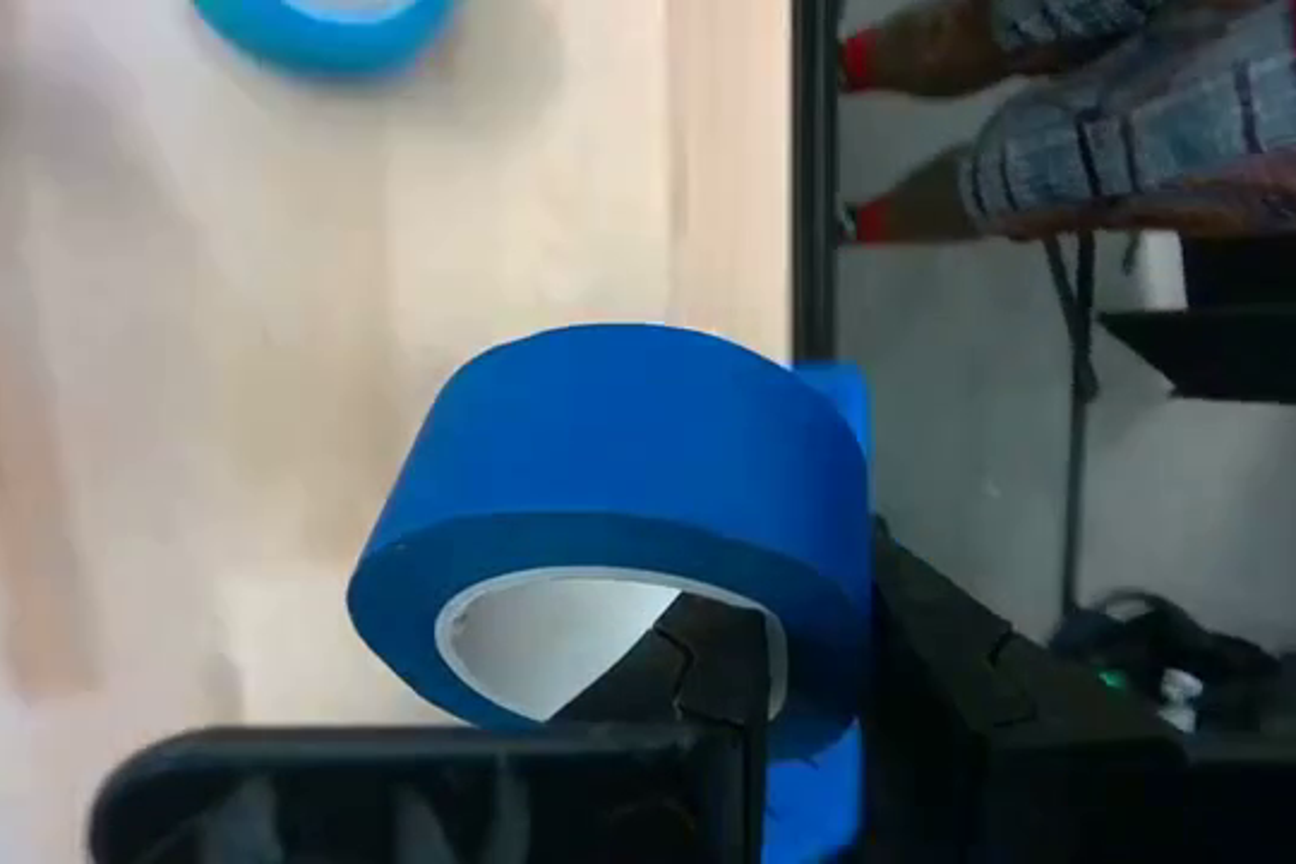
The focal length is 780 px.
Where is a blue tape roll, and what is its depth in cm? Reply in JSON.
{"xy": [630, 454], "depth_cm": 7.4}
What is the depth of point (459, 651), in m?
0.097
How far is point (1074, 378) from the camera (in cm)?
170.9
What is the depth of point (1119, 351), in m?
1.790
